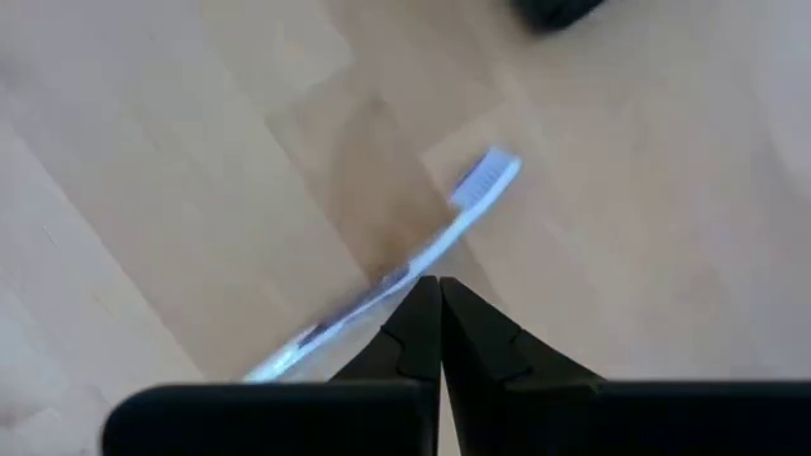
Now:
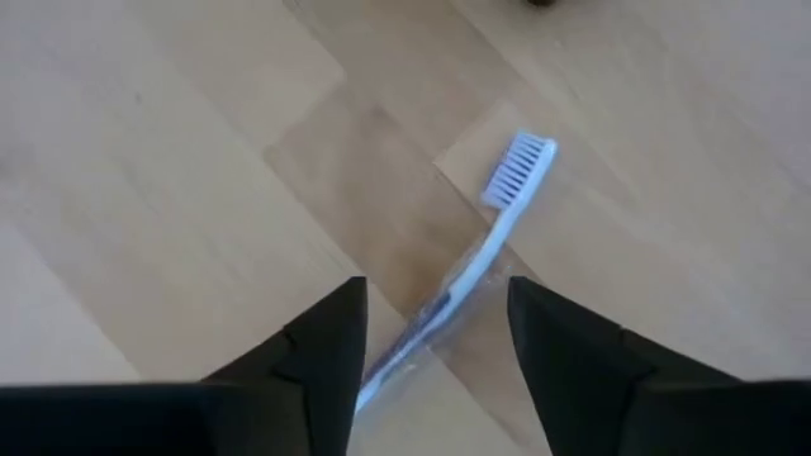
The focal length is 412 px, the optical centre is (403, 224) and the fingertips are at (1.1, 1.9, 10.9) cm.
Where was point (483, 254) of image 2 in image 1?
[442, 241]
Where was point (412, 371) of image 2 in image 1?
[367, 322]
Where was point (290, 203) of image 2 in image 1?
[287, 170]
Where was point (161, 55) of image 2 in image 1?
out of view
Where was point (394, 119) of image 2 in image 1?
[390, 112]
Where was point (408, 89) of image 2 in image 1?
[407, 87]
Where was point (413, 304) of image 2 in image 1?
[378, 270]
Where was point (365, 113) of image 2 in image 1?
[366, 102]
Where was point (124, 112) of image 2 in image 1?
[133, 48]
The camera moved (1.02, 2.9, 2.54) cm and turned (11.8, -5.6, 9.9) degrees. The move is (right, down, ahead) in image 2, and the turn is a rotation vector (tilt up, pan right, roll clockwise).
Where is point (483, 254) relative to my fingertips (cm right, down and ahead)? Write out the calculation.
In image 1: (442, 241)
Lens distortion: small
Corrected for the turn = (442, 241) rotated by (-11.8, 5.6, -9.9) degrees = (495, 318)
Disparity in y = 318 - 254 = 64 px
Pixels from centre = 318 - 224 = 94 px
Depth = (focal length * move down - pixels from centre * move ahead) / disparity = (412 * 2.9 - 94 * 2.54) / 64 = (1194.8 - 238.76) / 64 = 956.04 / 64 = 14.9 cm
Right of the camera = (x - centre x) * depth / focal length = (483 - 403) * 14.9 / 412 = 2.9 cm
Down from the camera = (y - centre y) * depth / focal length = (254 - 224) * 14.9 / 412 = 1.1 cm
Offset = (right, down, depth) - fingertips = (2.9, 1.1, 14.9) - (1.1, 1.9, 10.9) = (1.8, -0.8, 4.0) cm
Between the fingers? no
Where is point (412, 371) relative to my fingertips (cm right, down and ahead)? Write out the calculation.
In image 1: (367, 322)
Lens distortion: small
Corrected for the turn = (367, 322) rotated by (-11.8, 5.6, -9.9) degrees = (432, 419)
Disparity in y = 419 - 371 = 48 px
Pixels from centre = 419 - 224 = 195 px
Depth = (focal length * move down - pixels from centre * move ahead) / disparity = (412 * 2.9 - 195 * 2.54) / 48 = (1194.8 - 495.3) / 48 = 699.5 / 48 = 14.6 cm
Right of the camera = (x - centre x) * depth / focal length = (412 - 403) * 14.6 / 412 = 0.3 cm
Down from the camera = (y - centre y) * depth / focal length = (371 - 224) * 14.6 / 412 = 5.2 cm
Offset = (right, down, depth) - fingertips = (0.3, 5.2, 14.6) - (1.1, 1.9, 10.9) = (-0.8, 3.3, 3.7) cm
Between the fingers? no
